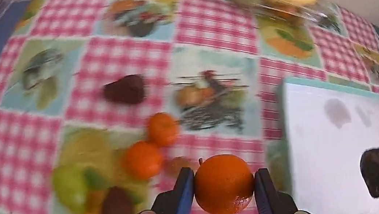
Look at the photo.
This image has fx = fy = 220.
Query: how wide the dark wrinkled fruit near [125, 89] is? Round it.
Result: Approximately 3 centimeters
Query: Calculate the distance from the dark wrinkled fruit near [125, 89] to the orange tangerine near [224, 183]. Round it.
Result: Approximately 17 centimeters
